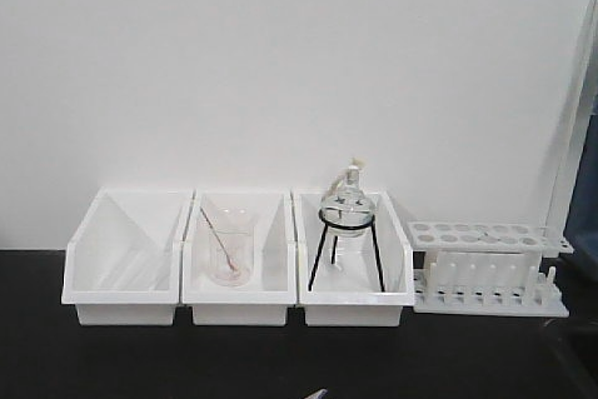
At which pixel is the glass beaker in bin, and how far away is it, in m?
(230, 228), 1.015 m
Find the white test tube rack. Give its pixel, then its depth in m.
(476, 268), 0.933 m
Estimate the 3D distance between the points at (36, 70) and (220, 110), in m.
0.28
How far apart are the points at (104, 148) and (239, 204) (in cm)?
23.3
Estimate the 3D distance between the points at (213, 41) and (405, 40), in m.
0.28
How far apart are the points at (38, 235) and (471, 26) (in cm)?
76.2
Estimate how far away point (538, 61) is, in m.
0.92
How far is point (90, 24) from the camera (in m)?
0.90
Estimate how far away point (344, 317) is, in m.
0.85
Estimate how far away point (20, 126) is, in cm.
96.6
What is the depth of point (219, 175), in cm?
99.8
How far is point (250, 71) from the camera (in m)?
0.93
